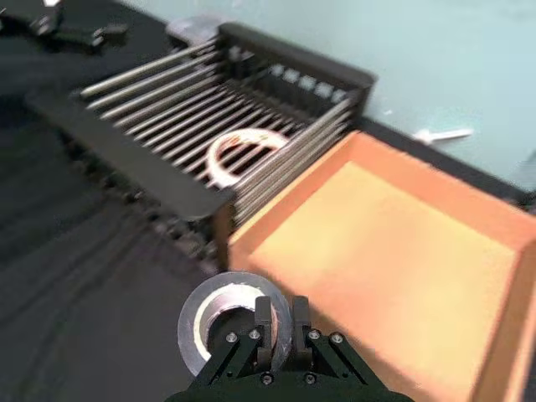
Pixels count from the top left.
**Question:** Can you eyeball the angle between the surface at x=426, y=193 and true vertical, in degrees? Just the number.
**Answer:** 6

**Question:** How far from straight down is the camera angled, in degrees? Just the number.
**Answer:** 44

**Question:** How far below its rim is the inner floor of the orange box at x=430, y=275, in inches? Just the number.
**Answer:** 1.5

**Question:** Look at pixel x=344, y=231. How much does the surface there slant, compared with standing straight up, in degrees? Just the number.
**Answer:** 90

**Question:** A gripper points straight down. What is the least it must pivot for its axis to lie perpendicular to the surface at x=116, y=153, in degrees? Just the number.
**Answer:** 3

